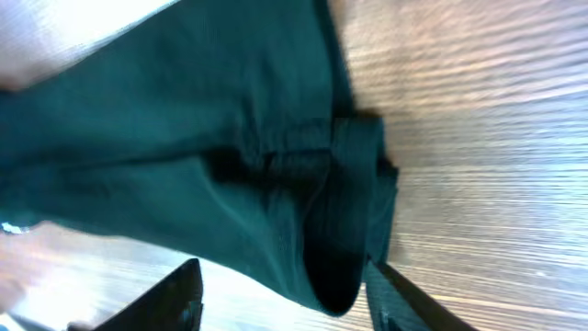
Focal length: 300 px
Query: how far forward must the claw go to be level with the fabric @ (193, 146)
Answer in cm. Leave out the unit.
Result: 9.8
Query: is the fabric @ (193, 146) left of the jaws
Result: Yes
